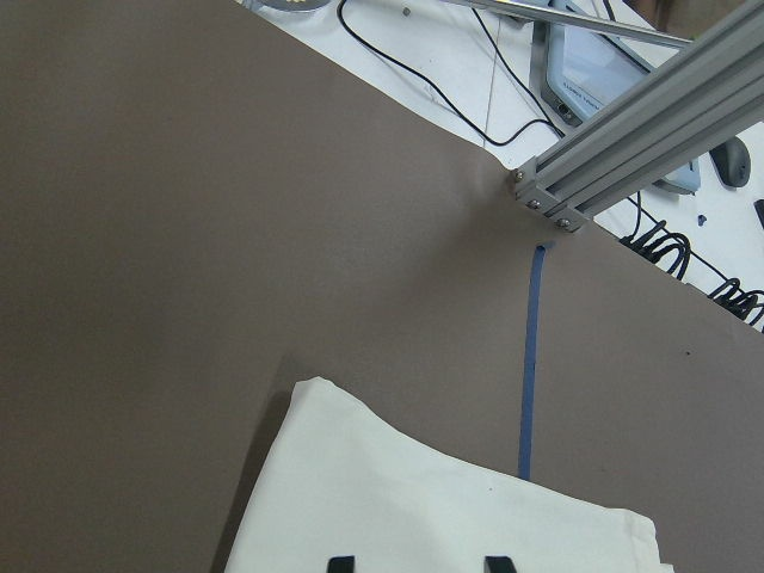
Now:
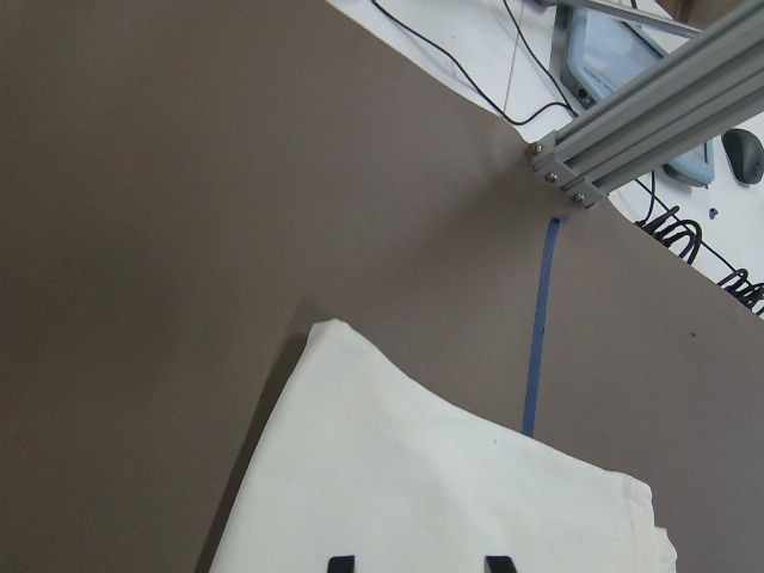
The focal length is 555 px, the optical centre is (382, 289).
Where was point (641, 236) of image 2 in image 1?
[629, 257]
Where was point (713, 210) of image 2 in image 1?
[701, 217]
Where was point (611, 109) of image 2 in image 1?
[592, 136]
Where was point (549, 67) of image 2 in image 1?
[529, 84]
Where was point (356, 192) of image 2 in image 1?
[334, 238]
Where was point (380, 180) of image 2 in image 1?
[359, 223]
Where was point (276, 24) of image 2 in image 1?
[244, 69]
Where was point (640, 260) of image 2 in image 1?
[630, 282]
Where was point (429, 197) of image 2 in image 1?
[410, 236]
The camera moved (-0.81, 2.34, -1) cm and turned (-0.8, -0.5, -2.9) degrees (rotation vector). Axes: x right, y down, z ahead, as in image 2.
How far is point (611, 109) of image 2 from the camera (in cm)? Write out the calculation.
In image 1: (592, 136)
Lens distortion: small
Without the rotation = (592, 136) rotated by (0.8, 0.5, 2.9) degrees = (606, 138)
Shift in y = 138 - 109 = 29 px
Pixels from centre = 138 - 289 = -151 px
Depth = (focal length · move down - pixels from centre · move ahead) / shift = (555 · 2.34 - (-151) · (-1)) / 29 = (1298.7 - 151) / 29 = 1147.7 / 29 = 39.6 cm
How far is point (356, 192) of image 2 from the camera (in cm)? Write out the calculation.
In image 1: (334, 238)
Lens distortion: small
Without the rotation = (334, 238) rotated by (0.8, 0.5, 2.9) degrees = (342, 228)
Shift in y = 228 - 192 = 36 px
Pixels from centre = 228 - 289 = -61 px
Depth = (focal length · move down - pixels from centre · move ahead) / shift = (555 · 2.34 - (-61) · (-1)) / 36 = (1298.7 - 61) / 36 = 1237.7 / 36 = 34.4 cm
